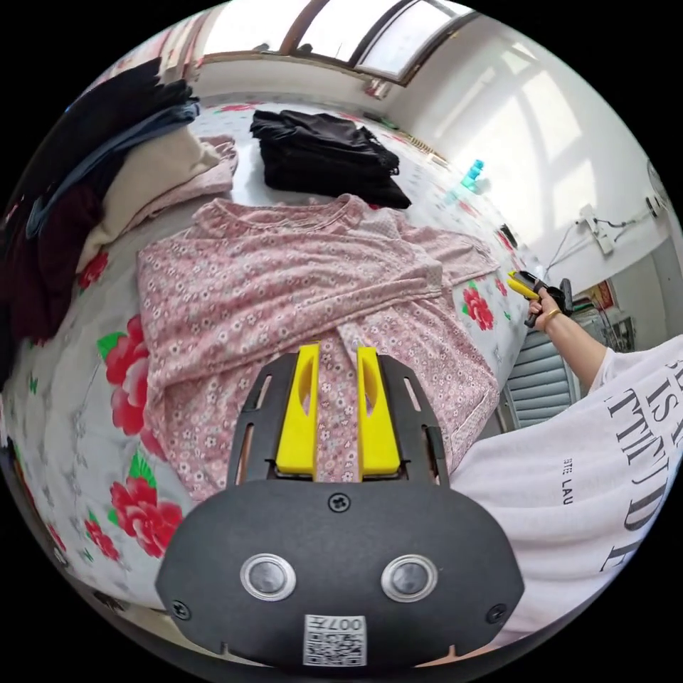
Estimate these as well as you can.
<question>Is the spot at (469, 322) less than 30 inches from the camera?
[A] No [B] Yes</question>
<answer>B</answer>
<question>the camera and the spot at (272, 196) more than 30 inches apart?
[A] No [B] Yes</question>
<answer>A</answer>
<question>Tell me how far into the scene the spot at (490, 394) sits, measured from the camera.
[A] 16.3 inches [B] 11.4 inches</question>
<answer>A</answer>
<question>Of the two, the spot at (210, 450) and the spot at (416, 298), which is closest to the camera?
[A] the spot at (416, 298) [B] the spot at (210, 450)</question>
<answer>B</answer>
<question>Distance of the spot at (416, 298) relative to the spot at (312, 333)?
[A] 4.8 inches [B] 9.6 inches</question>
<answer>B</answer>
